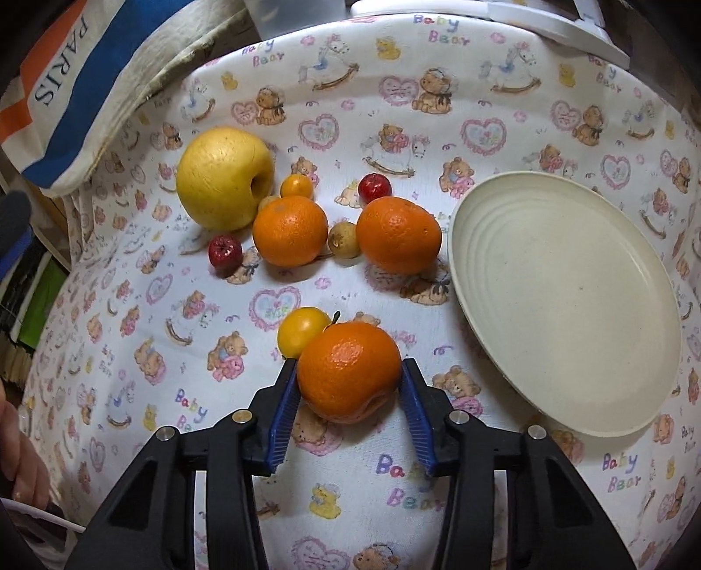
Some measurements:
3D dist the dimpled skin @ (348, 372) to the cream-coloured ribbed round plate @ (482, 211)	0.14 m.
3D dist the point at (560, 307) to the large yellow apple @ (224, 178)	0.24 m.
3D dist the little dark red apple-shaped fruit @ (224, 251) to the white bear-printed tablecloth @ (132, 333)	0.12 m.
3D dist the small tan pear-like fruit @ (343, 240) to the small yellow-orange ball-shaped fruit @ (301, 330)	0.06 m.
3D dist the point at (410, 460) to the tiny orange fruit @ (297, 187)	0.20 m.
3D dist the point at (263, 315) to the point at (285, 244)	0.05 m.
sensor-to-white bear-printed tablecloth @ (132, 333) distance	0.18 m.
